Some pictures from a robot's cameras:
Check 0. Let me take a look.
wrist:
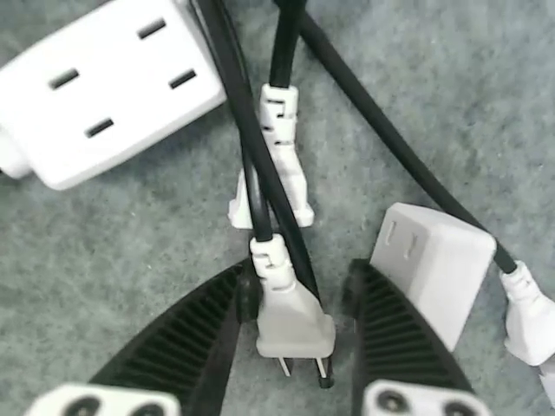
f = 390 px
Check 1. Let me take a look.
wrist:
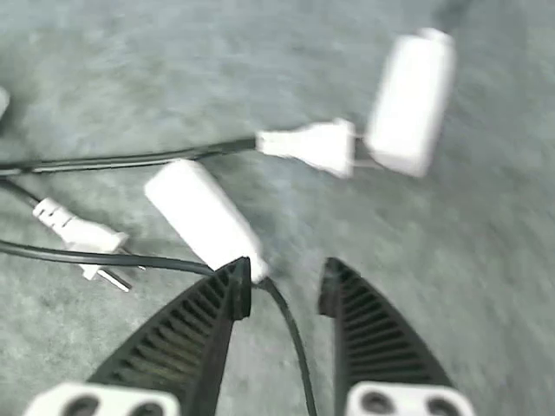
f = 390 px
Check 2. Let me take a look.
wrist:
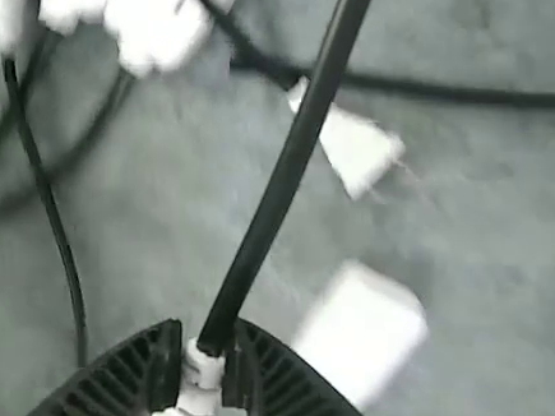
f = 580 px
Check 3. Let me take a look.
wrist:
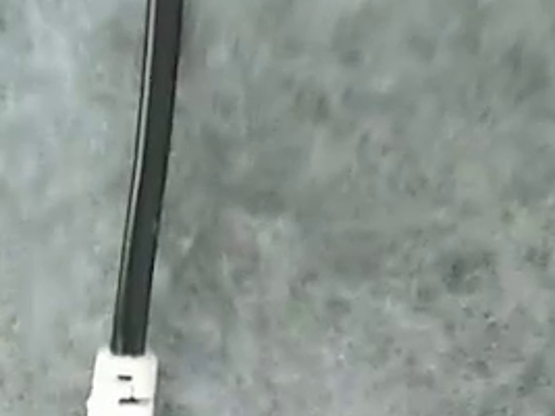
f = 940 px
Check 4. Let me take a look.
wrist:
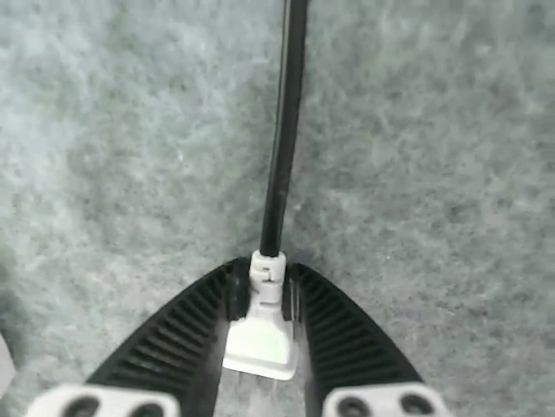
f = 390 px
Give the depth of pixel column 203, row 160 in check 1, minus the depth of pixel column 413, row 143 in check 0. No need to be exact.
47 mm
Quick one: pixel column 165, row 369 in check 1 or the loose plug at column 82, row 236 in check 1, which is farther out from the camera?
the loose plug at column 82, row 236 in check 1
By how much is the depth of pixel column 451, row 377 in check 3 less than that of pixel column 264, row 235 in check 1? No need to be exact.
25 mm
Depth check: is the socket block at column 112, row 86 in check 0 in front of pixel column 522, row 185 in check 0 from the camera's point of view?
yep
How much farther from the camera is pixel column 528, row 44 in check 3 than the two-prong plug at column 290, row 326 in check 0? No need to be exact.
31 mm
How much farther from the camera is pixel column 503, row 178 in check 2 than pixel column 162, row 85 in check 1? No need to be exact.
31 mm
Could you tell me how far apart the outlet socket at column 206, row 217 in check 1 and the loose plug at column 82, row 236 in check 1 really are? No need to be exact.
58 mm
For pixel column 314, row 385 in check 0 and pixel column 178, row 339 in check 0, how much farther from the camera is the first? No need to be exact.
55 mm
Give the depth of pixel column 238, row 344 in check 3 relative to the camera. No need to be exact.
156 mm
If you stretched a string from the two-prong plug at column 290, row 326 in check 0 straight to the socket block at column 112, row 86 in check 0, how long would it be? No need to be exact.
87 mm
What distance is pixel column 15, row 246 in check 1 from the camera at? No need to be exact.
175 mm
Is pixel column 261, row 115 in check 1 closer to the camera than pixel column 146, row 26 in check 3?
nope
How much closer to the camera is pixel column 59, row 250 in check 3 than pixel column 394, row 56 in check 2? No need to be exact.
56 mm
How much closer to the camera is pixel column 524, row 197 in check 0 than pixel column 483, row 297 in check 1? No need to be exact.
35 mm
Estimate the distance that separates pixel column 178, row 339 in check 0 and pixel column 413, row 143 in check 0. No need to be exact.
100 mm
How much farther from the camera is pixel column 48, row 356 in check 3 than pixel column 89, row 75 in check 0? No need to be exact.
53 mm
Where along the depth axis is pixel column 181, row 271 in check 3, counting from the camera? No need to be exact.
153 mm
